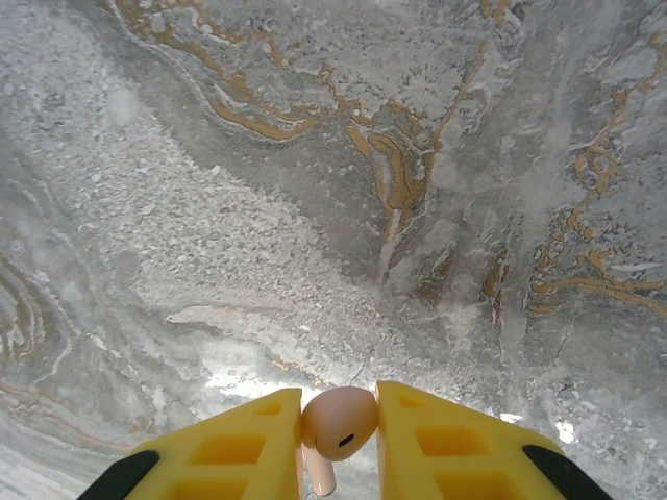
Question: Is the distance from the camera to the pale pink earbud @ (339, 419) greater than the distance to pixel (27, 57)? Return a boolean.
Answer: false

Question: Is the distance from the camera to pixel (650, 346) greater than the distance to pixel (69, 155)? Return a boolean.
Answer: false

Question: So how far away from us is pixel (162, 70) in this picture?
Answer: 0.128 metres

